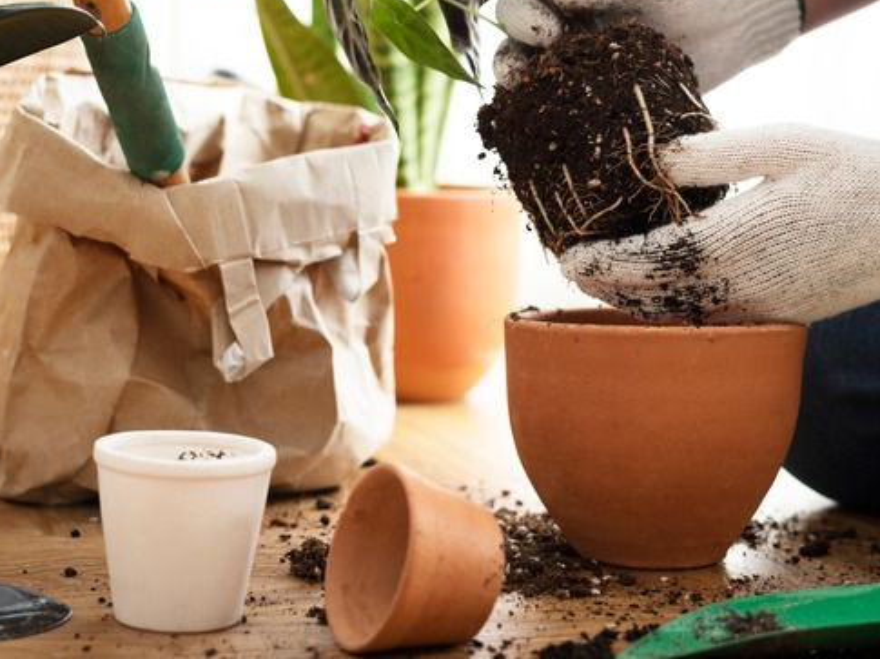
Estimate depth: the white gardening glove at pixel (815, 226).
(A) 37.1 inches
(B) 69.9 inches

(A)

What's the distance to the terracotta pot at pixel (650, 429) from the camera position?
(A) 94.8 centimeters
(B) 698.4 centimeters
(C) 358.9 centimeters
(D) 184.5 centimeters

(A)

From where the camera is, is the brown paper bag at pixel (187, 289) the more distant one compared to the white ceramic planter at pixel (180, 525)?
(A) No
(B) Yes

(B)

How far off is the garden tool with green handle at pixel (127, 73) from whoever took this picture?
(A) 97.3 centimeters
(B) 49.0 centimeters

(A)

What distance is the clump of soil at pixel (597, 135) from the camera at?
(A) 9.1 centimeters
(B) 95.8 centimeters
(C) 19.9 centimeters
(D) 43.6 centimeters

(B)

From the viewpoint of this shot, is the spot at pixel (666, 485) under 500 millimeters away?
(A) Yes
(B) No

(B)

